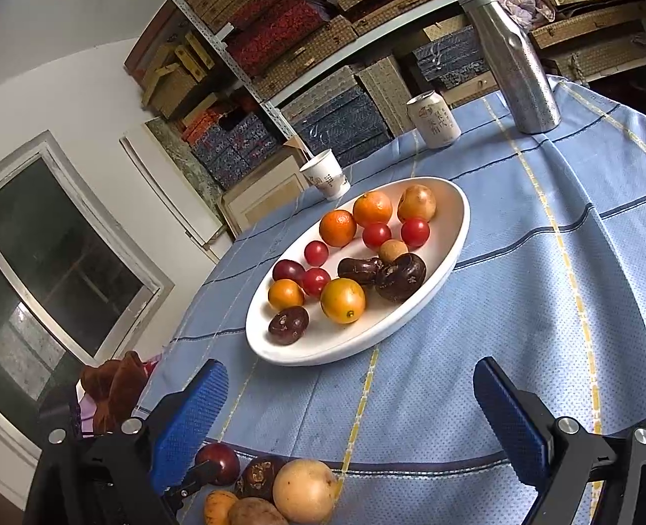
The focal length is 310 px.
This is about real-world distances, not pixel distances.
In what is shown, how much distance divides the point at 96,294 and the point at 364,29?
1692 millimetres

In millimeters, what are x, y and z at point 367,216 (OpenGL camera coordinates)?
(50, 52, -344)

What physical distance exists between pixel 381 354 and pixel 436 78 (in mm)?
1255

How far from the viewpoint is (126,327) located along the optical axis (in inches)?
49.54

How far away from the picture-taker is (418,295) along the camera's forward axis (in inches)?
7.43

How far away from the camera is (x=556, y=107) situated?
0.28 m

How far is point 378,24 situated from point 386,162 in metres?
0.89

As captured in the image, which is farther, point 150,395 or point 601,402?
point 150,395

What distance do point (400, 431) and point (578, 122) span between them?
0.40 meters

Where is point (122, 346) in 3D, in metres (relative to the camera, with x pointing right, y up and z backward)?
(-0.935, -0.370, -1.166)

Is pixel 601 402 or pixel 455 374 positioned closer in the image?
pixel 601 402

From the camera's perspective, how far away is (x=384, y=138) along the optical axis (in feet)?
4.34

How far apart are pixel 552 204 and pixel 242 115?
1751 mm

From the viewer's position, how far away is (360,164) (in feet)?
2.08

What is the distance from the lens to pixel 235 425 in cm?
26.5

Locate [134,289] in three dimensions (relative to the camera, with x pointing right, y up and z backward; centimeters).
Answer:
(-97.3, -12.4, -136.9)

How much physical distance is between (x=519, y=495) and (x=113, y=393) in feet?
3.02

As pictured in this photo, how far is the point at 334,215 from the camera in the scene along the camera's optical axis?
361 mm

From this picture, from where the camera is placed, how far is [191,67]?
4.413ft

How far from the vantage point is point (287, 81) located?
4.034 ft

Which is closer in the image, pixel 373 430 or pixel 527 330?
pixel 527 330

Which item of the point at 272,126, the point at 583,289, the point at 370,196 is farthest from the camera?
the point at 272,126

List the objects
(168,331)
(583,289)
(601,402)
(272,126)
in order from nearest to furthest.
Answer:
(601,402)
(583,289)
(168,331)
(272,126)
